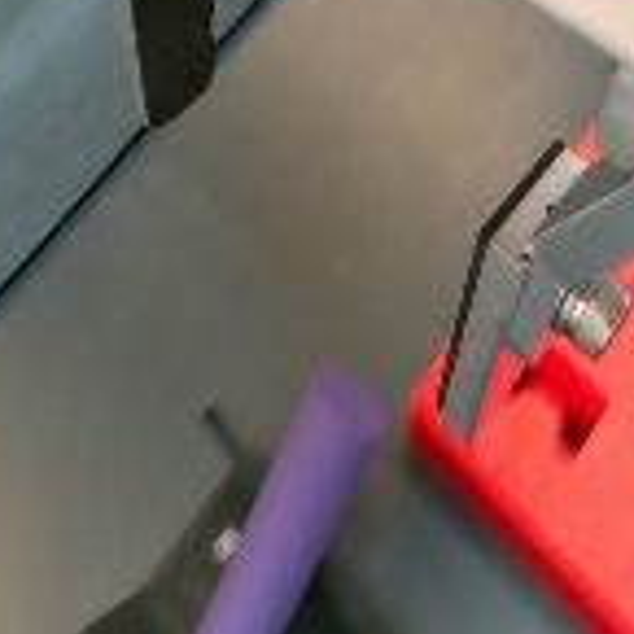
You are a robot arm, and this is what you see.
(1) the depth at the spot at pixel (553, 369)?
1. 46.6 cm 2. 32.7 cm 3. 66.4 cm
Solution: 2
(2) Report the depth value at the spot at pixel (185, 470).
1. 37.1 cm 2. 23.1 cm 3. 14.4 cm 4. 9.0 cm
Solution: 1
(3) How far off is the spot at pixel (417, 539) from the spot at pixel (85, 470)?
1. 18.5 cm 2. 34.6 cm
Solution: 1
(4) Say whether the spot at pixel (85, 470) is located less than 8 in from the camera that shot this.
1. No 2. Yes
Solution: 1
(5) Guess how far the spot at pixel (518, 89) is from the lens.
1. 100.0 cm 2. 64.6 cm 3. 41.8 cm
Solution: 3
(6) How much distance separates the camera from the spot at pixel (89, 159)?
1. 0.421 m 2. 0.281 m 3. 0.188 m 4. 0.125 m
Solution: 1
